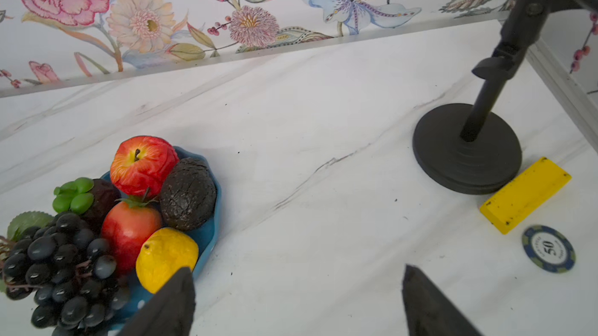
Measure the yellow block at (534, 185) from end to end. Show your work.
Actual size ≈ 9.3 cm
Edges: (491, 221), (558, 166)
Apparent size = √((558 − 491)² + (221 − 166)²) = 87 px
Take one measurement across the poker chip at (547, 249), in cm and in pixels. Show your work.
Actual size ≈ 4.0 cm
Edges: (534, 263), (563, 234)
Apparent size = √((563 − 534)² + (263 − 234)²) = 41 px
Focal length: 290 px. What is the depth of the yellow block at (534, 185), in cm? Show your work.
Distance = focal length × actual size ÷ apparent size = 290 × 9.3 ÷ 87 = 31.0 cm
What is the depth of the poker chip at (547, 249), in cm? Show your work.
Distance = focal length × actual size ÷ apparent size = 290 × 4.0 ÷ 41 = 28.3 cm
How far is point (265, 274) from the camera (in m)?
0.30
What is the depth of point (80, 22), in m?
0.50
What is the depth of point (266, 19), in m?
0.50
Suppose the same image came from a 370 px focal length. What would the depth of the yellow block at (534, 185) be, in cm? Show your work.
Distance = focal length × actual size ÷ apparent size = 370 × 9.3 ÷ 87 = 39.6 cm
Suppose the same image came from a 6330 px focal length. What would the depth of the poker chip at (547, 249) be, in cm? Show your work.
Distance = focal length × actual size ÷ apparent size = 6330 × 4.0 ÷ 41 = 617.6 cm
